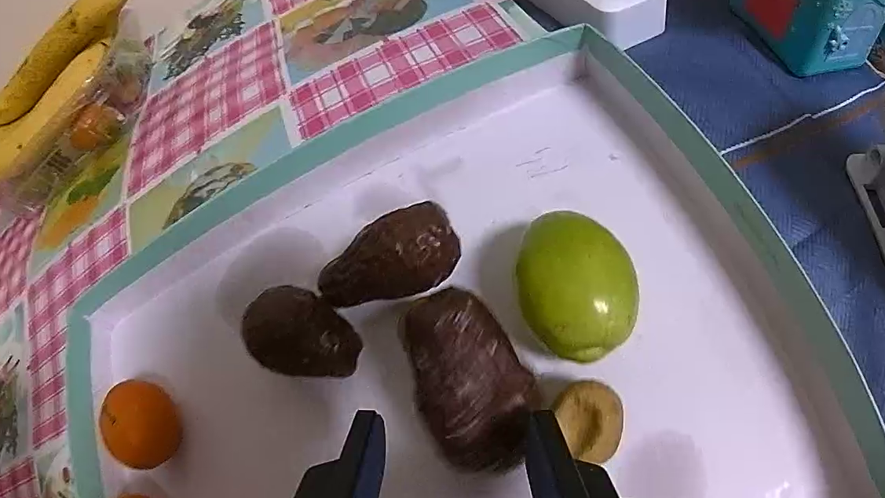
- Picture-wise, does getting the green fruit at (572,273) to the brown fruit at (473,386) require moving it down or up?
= down
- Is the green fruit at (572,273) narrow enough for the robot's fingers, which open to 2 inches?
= yes
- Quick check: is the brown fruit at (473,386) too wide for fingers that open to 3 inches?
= no
